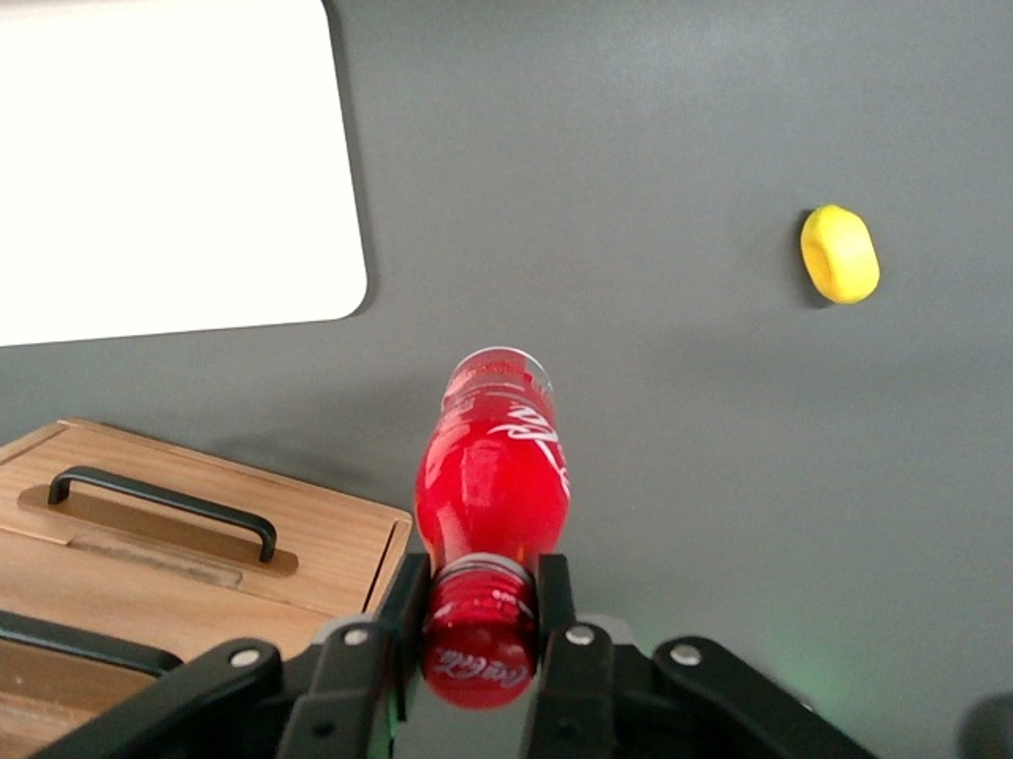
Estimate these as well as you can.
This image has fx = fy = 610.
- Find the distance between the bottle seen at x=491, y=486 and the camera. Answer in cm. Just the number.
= 18.0
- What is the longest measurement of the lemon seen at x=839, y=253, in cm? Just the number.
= 8.3
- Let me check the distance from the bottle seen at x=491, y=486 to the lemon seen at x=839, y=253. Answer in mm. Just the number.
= 425
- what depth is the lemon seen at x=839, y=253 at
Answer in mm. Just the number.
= 483
